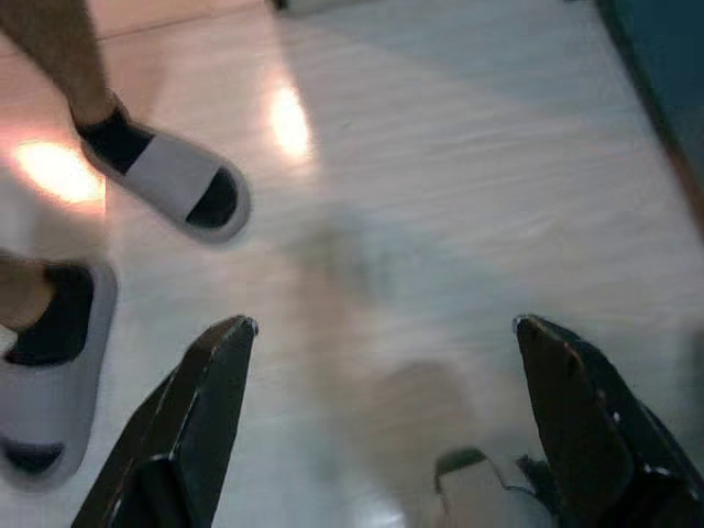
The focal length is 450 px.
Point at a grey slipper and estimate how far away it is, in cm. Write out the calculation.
Pixel: (172, 175)
Edges: (149, 203), (191, 144)
Apparent size = √((191 − 149)² + (203 − 144)²) = 72 px
Physical size ≈ 9.6 cm
Distance = focal length × physical size ÷ apparent size = 450 × 9.6 ÷ 72 = 60.0 cm
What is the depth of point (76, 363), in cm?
52.5
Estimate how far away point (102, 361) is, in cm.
55.7
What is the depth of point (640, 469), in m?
0.065
